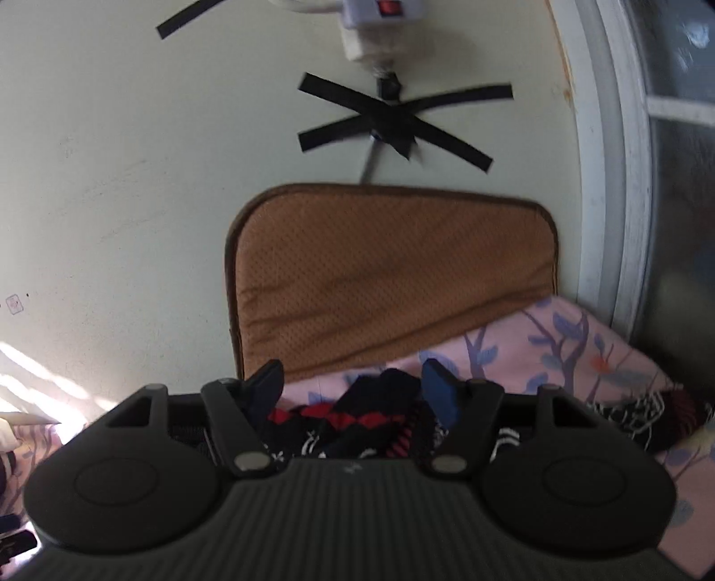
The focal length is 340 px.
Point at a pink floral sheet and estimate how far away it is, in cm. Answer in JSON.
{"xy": [552, 342], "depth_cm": 28.2}
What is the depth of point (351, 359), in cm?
30.4
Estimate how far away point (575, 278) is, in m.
0.347
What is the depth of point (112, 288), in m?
0.255
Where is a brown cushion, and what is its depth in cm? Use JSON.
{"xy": [341, 277], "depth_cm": 27.9}
